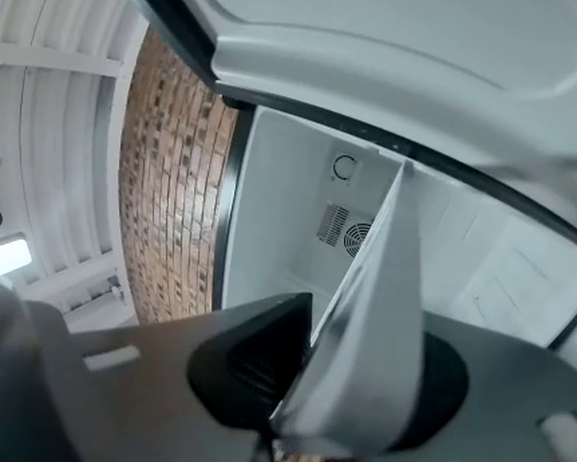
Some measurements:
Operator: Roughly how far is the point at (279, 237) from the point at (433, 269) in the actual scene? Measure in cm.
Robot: 30.3
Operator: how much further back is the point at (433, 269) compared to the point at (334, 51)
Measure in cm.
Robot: 27.4
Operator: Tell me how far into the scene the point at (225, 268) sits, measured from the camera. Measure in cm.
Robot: 27.5
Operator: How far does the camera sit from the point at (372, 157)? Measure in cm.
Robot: 32.0
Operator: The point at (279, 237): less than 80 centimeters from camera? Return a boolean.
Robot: True
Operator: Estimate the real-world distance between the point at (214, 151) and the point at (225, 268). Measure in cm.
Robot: 54.8
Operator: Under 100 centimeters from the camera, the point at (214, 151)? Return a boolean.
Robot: True
